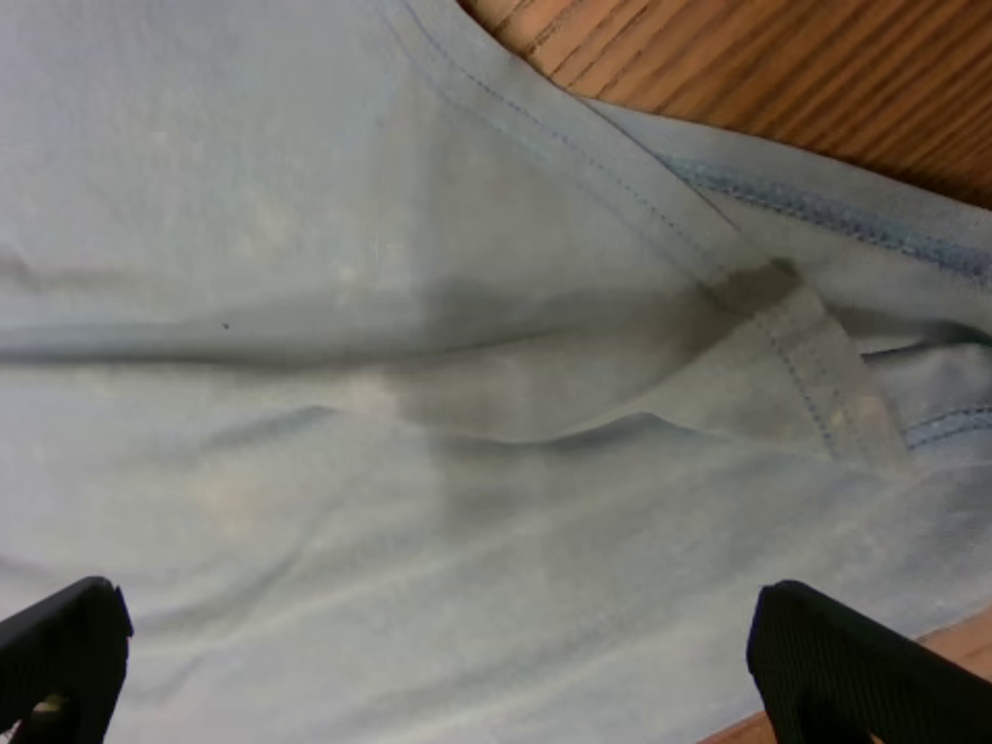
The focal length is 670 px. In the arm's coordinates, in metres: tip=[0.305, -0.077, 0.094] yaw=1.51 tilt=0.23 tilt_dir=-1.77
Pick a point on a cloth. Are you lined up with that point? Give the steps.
Cloth: at (414, 354)
Spot straight below the gripper: (521, 360)
Gap right in the picture ≈ -0.031 m
Gap up in the picture ≈ -0.002 m
Picture right, in the arm's axes = (cos(yaw), sin(yaw)) = (cos(1.51), sin(1.51)) = (0.061, 0.998)
Picture up, in the arm's axes = (-sin(yaw), cos(yaw)) = (-0.998, 0.061)
Move = gap right · picture right + gap up · picture up = -0.031 · (0.061, 0.998) + (-0.002) · (-0.998, 0.061) = (0.000, -0.031) m
New position = tip + move = (0.305, -0.077) + (0.000, -0.031) = (0.305, -0.108) m
Distance to move = √(0.000² + (-0.031)²) = 0.031 m
Lined up (within 0.02 m)? 0.031 ≥ 0.02, so no
